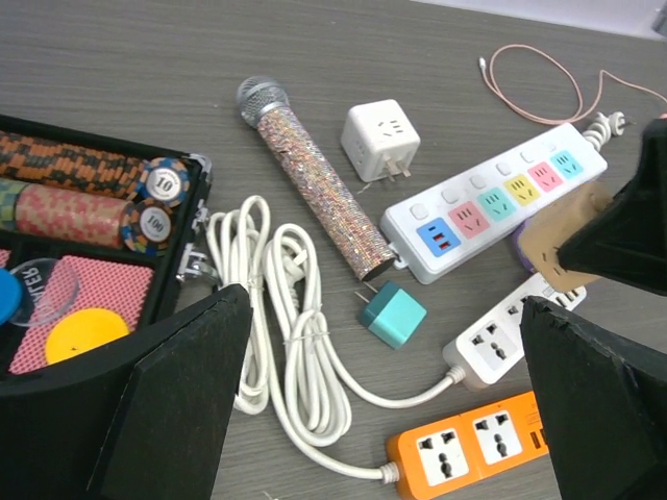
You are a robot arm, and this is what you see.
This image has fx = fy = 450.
- Which way, right or left in the camera's view, would the glitter microphone move if kicked on the side turned toward the teal adapter?
- left
- With a gradient filter shading the lower part of the frame, which of the teal adapter or the glitter microphone receives heavier shading?
- the teal adapter
- If motion from the teal adapter's position to the glitter microphone's position continued one more equal step, would it end up to the left or right of the glitter microphone?
- left
